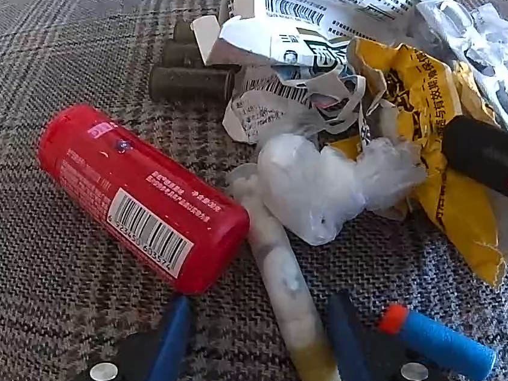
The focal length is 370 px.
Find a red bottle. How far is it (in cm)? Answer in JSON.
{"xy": [139, 199], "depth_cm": 11.3}
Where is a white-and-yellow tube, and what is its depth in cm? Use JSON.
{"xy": [295, 309], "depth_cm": 11.4}
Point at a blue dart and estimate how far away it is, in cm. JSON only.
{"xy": [441, 345], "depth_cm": 10.7}
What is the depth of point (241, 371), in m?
0.114
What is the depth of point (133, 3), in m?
0.229
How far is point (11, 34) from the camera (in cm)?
22.0
